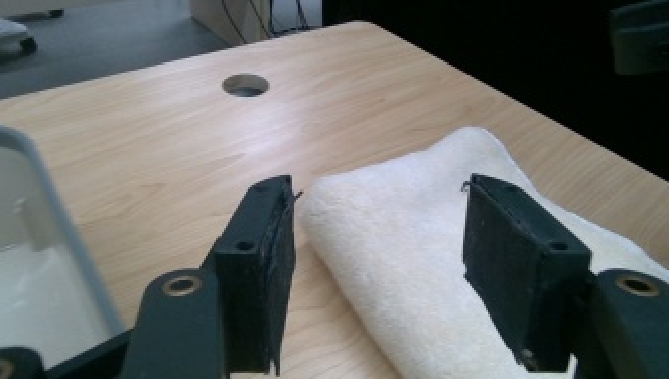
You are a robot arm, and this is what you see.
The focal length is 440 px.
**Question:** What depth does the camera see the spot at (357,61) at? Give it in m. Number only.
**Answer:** 0.527

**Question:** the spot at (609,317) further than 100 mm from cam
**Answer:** Nope

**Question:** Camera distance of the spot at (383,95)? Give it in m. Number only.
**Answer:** 0.472

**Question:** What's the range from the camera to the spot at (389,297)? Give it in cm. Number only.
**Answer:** 23.3

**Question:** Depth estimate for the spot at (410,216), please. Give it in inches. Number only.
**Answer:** 10.6

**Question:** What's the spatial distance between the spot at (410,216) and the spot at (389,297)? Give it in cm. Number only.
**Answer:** 5.7

